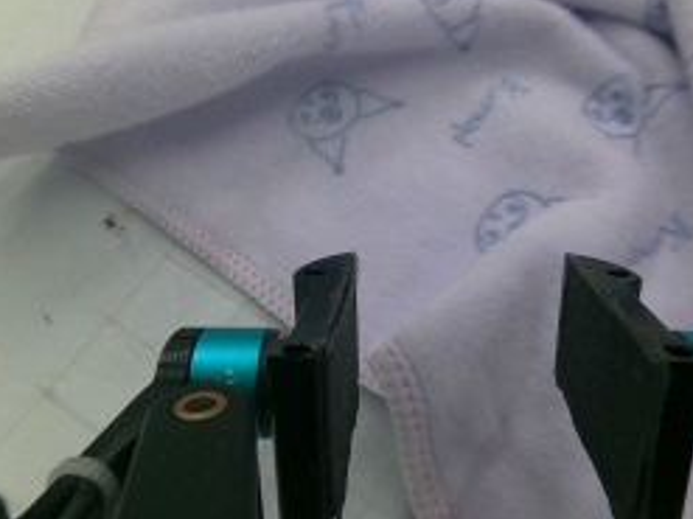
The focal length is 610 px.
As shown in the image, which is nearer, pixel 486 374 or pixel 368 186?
pixel 486 374

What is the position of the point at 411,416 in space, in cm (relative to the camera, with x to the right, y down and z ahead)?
(1.1, 2.7, 10.2)

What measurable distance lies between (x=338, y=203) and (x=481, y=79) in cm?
5.3

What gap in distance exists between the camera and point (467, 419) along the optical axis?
0.106 meters

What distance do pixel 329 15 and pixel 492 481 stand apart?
4.71 inches

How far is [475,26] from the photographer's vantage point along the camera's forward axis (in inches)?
6.42

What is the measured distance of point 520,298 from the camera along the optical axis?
116 millimetres

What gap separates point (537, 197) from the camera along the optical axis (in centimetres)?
13.8

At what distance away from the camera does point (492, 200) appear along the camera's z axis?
5.45 inches

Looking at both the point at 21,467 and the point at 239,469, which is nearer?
the point at 239,469

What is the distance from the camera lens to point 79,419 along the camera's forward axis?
5.25 inches

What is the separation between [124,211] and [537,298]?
0.102 metres

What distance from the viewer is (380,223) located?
140mm

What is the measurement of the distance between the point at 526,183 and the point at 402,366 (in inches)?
2.39

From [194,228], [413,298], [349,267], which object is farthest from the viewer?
[194,228]

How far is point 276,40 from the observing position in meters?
0.152

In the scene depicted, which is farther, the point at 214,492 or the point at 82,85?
the point at 82,85

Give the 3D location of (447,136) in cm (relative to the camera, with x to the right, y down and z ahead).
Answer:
(2.5, -3.1, 15.1)

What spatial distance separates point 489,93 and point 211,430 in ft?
0.396

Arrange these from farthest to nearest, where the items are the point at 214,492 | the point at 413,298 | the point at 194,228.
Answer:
1. the point at 194,228
2. the point at 413,298
3. the point at 214,492

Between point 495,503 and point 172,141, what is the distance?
0.385 ft

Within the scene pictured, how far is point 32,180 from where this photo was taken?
0.163m

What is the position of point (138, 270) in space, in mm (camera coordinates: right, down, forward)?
(-49, 3, 149)
